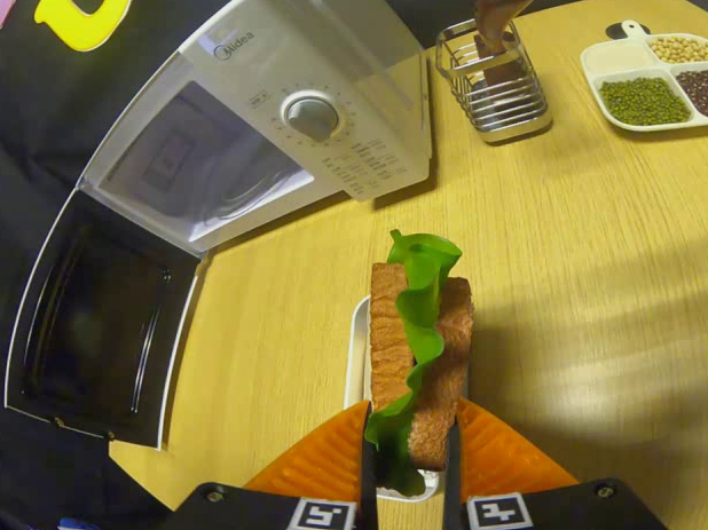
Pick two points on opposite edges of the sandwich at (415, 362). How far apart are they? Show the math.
True span ~ 3.5 cm
Endpoints: (370, 361), (467, 365)
Apparent span = sqrt((467 - 370)**2 + (365 - 361)**2) = 97 px
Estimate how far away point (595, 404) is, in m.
0.190
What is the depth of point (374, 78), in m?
0.273
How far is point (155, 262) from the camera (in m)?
0.445
